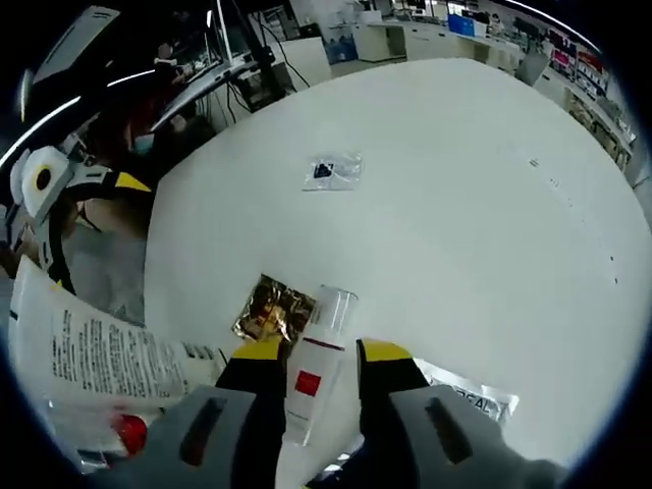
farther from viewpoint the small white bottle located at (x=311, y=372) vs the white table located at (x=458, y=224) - the white table
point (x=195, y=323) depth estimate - 7.5 inches
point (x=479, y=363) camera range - 4.4 inches
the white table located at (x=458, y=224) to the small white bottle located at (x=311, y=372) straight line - 6.9 inches
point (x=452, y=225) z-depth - 6.8 inches
